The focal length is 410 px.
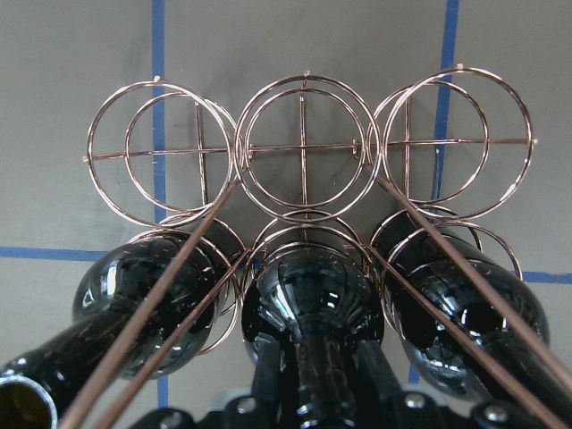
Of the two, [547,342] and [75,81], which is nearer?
[547,342]

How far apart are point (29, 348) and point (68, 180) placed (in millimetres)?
172

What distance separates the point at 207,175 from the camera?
0.360 meters

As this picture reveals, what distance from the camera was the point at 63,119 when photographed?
35.5cm

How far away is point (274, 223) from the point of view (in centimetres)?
36.2

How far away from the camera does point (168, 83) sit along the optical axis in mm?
340

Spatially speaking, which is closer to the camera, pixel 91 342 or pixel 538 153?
pixel 91 342

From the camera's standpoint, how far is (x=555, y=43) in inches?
13.04

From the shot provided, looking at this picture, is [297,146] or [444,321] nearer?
[444,321]

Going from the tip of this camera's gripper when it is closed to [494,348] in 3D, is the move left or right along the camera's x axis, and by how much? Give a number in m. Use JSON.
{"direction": "right", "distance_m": 0.077}

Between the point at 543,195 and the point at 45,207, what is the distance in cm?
43.9

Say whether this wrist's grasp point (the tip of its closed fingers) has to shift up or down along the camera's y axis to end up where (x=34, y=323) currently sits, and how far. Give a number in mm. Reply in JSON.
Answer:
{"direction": "down", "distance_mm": 47}

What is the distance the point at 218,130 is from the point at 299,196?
8.9 cm

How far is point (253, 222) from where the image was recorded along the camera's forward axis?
1.201 feet

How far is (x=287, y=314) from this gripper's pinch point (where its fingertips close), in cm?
3.0

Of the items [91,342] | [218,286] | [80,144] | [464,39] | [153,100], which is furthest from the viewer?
[80,144]

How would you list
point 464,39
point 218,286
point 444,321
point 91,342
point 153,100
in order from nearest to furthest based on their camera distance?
point 91,342 → point 444,321 → point 218,286 → point 153,100 → point 464,39

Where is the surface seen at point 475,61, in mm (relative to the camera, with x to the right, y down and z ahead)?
(150, -123, 336)

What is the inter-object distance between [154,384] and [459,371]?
30.9 cm

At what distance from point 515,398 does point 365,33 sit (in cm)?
28.2

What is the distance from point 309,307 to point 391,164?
206 millimetres

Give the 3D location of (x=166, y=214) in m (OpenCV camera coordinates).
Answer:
(-0.111, 0.003, 0.368)

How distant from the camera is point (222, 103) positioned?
348 millimetres

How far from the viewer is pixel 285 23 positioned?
33.5 cm

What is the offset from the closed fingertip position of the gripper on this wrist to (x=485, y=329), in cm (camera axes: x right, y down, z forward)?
(7.9, -0.6, 3.1)

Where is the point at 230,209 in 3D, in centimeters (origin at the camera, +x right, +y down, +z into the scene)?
(-5.4, -0.2, 36.5)

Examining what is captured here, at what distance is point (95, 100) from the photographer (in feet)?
1.153
